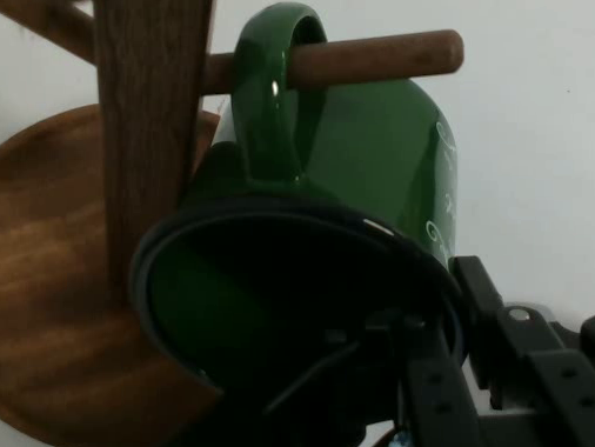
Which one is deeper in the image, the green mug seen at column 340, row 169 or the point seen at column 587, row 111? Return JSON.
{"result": "point seen at column 587, row 111"}

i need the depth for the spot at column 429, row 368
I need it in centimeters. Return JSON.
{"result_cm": 12.3}

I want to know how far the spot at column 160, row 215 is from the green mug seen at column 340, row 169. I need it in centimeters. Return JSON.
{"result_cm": 6.5}

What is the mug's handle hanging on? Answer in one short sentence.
The mug's handle is hanging on a wooden peg.

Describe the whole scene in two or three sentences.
A glossy green mug with a dark rim hangs by its handle from a wooden peg on an upright wooden post. A round wooden piece lies behind the post against a pale, plain surface. Black gripper parts reach in from the lower right, in front of the mug's opening.

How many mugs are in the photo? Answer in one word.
One

